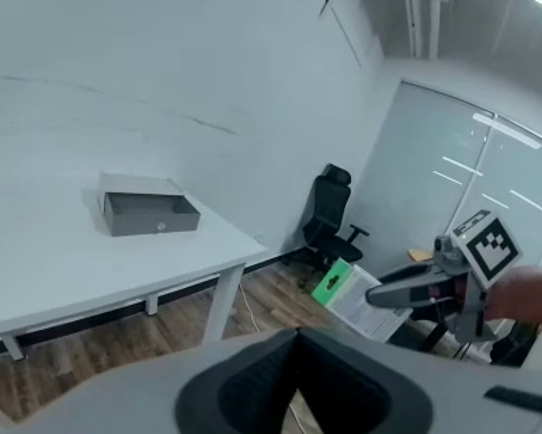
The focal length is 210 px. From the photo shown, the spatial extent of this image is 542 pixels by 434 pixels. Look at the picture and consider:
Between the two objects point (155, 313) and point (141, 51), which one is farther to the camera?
point (155, 313)

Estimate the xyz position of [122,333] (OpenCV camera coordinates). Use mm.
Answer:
(-776, 585, 901)

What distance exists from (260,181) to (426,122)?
1.812 m

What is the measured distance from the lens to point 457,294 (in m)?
0.184

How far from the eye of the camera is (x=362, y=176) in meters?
2.183

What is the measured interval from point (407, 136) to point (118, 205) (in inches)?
94.23

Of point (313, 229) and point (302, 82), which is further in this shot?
point (313, 229)

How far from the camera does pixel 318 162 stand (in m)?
1.883

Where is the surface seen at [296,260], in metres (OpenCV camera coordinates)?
(0.291, 0.496, 2.352)

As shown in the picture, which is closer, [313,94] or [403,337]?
[313,94]

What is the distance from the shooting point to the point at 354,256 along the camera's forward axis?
1.931 m

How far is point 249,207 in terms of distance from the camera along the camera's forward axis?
144.8 cm

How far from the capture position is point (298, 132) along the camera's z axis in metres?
1.466

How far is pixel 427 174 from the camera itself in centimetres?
178.0

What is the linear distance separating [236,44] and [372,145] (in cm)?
178.3

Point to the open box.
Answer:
(148,209)

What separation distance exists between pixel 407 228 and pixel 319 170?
1113 millimetres

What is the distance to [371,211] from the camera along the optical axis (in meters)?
2.164
